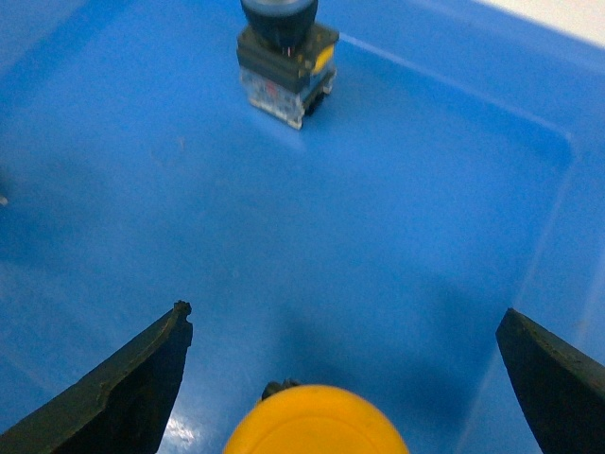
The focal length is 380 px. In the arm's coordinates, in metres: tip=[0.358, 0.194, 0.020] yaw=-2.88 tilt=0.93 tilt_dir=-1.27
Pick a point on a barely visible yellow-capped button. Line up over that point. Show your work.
Barely visible yellow-capped button: at (309, 418)
Spot straight below the gripper: (337, 345)
Error right in the picture: about -0.007 m
Error up in the picture: about -0.023 m
Picture right, in the arm's axes = (cos(yaw), sin(yaw)) = (cos(-2.88), sin(-2.88)) = (-0.966, -0.259)
Picture up, in the arm's axes = (-sin(yaw), cos(yaw)) = (0.259, -0.966)
Move = error right * picture right + error up * picture up = -0.007 * (-0.966, -0.259) + (-0.023) * (0.259, -0.966) = (0.001, 0.024) m
New position = tip + move = (0.358, 0.194) + (0.001, 0.024) = (0.359, 0.218) m
Length of the move = sqrt(0.001^2 + 0.024^2) = 0.024 m
Already lined up (within 0.02 m)? 0.024 >= 0.02, so no
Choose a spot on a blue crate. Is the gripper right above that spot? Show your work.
Blue crate: at (354, 251)
Spot straight below the gripper: (337, 345)
Error right in the picture: about 0.007 m
Error up in the picture: about 0.038 m
Picture right, in the arm's axes = (cos(yaw), sin(yaw)) = (cos(-2.88), sin(-2.88)) = (-0.966, -0.259)
Picture up, in the arm's axes = (-sin(yaw), cos(yaw)) = (0.259, -0.966)
Move = error right * picture right + error up * picture up = 0.007 * (-0.966, -0.259) + 0.038 * (0.259, -0.966) = (0.003, -0.039) m
New position = tip + move = (0.358, 0.194) + (0.003, -0.039) = (0.361, 0.155) m
Length of the move = sqrt(0.003^2 + (-0.039)^2) = 0.039 m
Lined up (within 0.02 m)? 0.039 >= 0.02, so no
